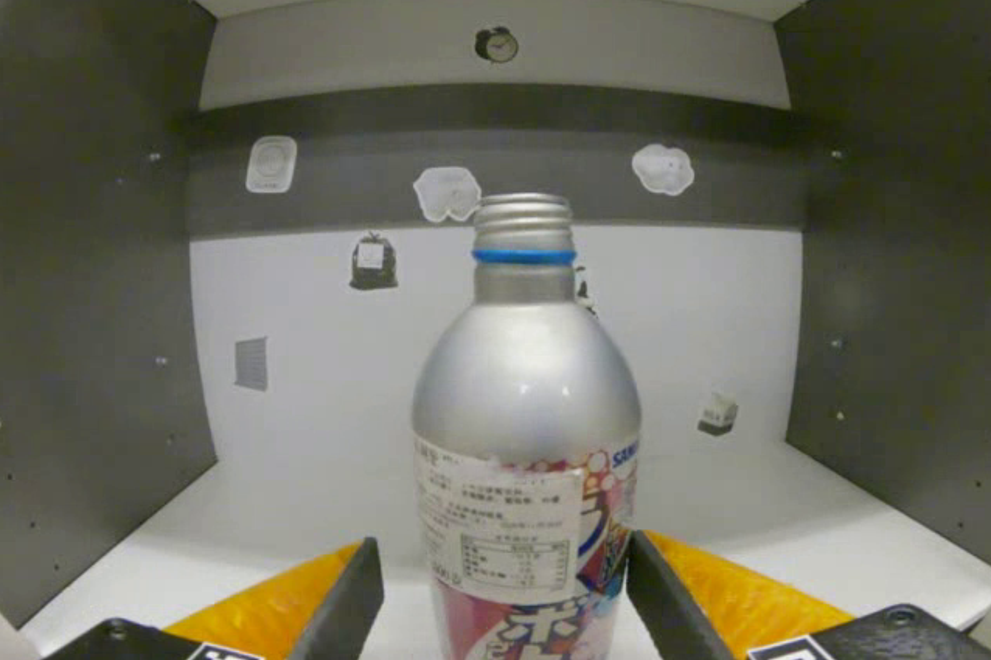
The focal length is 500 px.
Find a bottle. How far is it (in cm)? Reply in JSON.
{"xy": [530, 413], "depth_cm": 10.7}
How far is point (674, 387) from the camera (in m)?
0.359
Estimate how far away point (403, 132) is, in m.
0.317
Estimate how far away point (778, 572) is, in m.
0.202
